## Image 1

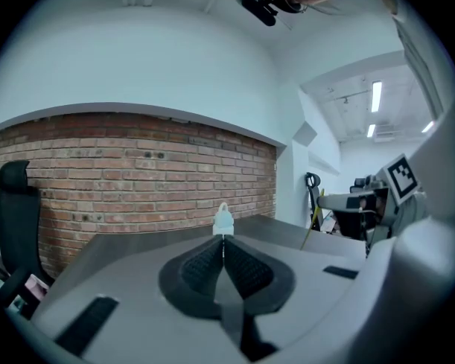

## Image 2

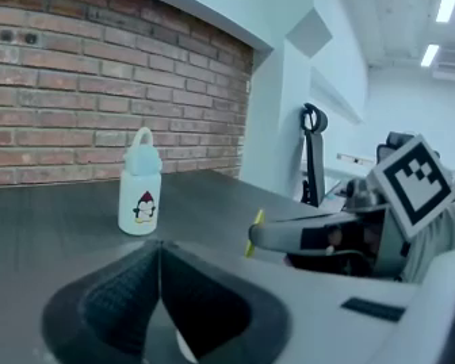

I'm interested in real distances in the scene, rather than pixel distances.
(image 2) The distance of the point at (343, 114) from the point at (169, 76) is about 317.7 cm.
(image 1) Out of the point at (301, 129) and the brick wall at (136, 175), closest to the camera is the brick wall at (136, 175).
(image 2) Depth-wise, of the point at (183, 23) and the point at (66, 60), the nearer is the point at (66, 60).
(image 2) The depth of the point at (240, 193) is 77.2 cm.
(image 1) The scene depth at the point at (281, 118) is 99.4 cm.
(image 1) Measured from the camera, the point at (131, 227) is 47.9 cm away.
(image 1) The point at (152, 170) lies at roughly 54.6 cm from the camera.
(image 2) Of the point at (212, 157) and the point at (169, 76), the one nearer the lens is the point at (169, 76).
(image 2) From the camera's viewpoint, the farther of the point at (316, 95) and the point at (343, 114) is the point at (343, 114).
